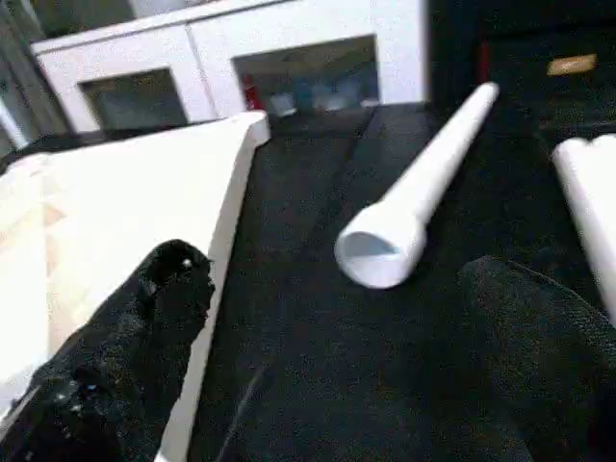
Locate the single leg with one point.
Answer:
(413, 212)

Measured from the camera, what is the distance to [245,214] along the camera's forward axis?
1.278ft

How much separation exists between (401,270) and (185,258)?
202mm

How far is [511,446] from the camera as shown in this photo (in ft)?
0.523

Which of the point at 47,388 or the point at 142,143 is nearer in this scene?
the point at 47,388

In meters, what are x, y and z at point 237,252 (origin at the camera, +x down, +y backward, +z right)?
(0.015, -0.334, -0.060)

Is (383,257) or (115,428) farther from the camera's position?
(383,257)

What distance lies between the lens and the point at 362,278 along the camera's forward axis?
266 mm

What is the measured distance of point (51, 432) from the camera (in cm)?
4.7

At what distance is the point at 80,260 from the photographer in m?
0.337

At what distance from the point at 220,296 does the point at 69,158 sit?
442 mm

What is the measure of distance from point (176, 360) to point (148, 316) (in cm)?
1.1

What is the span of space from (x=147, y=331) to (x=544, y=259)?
0.268 metres

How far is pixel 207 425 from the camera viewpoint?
0.196 meters

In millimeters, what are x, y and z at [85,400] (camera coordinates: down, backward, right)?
(22, -51, -30)

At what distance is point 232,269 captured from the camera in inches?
12.28

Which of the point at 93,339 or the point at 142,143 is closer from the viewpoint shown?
the point at 93,339

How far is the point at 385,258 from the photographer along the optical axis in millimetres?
272
